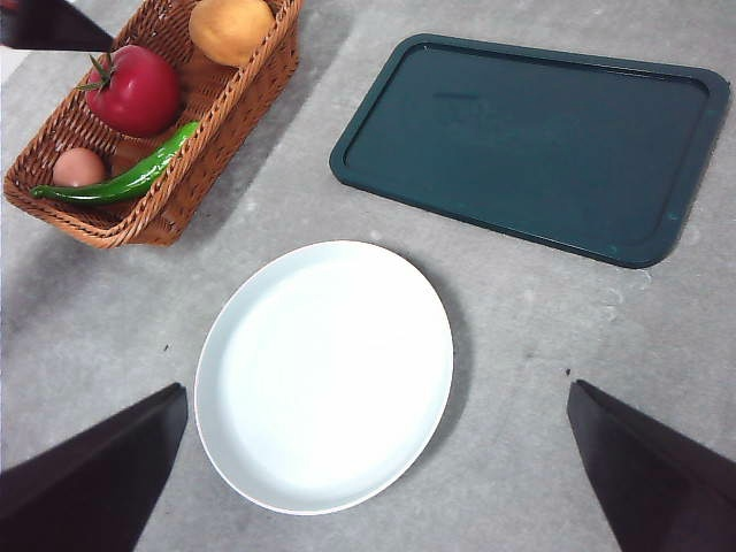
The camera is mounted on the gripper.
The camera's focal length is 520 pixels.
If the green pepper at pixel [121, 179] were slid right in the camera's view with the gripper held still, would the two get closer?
Yes
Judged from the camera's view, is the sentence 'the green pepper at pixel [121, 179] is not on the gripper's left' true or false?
False
